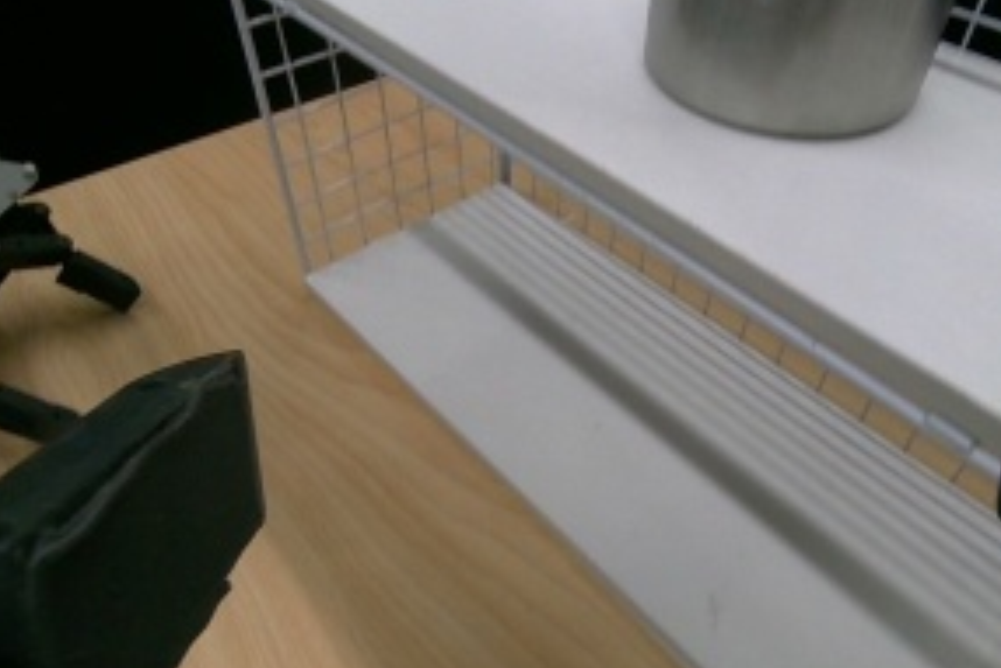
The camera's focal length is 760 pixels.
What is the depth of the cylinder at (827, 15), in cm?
20.7
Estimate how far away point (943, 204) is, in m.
0.197
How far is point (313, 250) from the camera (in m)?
0.484
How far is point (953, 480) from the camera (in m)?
0.361
